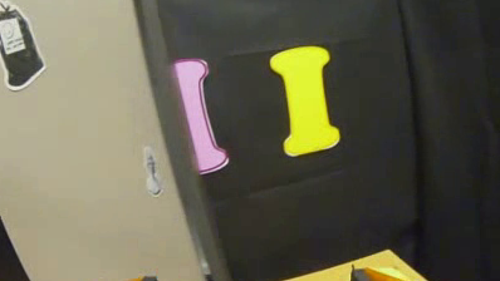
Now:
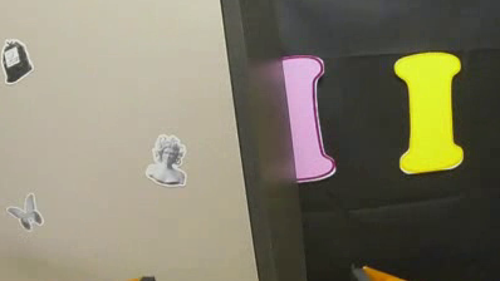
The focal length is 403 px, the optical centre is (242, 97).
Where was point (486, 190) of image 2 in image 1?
[364, 163]
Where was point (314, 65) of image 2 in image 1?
[199, 67]
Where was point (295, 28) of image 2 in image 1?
[181, 33]
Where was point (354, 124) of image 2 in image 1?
[239, 117]
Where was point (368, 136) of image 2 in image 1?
[253, 126]
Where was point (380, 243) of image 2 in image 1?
[277, 221]
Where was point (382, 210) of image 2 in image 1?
[274, 190]
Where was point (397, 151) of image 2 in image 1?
[280, 137]
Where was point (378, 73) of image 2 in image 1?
[256, 69]
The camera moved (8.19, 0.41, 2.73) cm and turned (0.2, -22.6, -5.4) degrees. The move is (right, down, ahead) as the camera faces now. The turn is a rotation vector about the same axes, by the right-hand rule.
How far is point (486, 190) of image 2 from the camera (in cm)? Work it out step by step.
Same point in image 1: (364, 163)
Lens distortion: too large to triangulate
Depth by eye ~ 56.5 cm
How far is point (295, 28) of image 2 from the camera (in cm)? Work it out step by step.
Same point in image 1: (181, 33)
Lens distortion: too large to triangulate
Depth by eye ~ 62.7 cm
